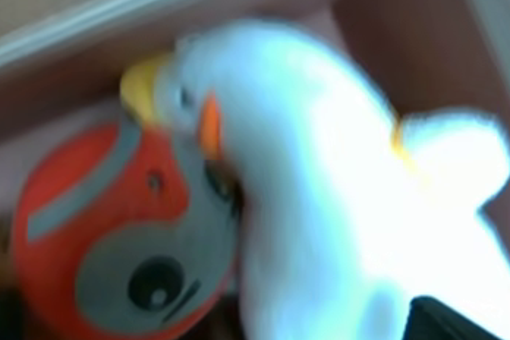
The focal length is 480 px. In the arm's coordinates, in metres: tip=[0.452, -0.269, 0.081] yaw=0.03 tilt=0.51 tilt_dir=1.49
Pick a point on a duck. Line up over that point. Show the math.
Duck: at (370, 183)
Going straight down, the gripper lands at: (205, 273)
Gap right in the picture: about 0.039 m
Gap up in the picture: about 0.025 m
Picture right, in the arm's axes = (cos(yaw), sin(yaw)) = (cos(0.03), sin(0.03)) = (1.000, 0.030)
Picture up, in the arm's axes = (-sin(yaw), cos(yaw)) = (-0.030, 1.000)
Move = gap right * picture right + gap up * picture up = 0.039 * (1.000, 0.030) + 0.025 * (-0.030, 1.000) = (0.038, 0.026) m
Goal = tip + move = (0.452, -0.269) + (0.038, 0.026) = (0.490, -0.243) m
Length of the move = sqrt(0.038^2 + 0.026^2) = 0.046 m
Already lined up (within 0.02 m)? 0.046 >= 0.02, so no
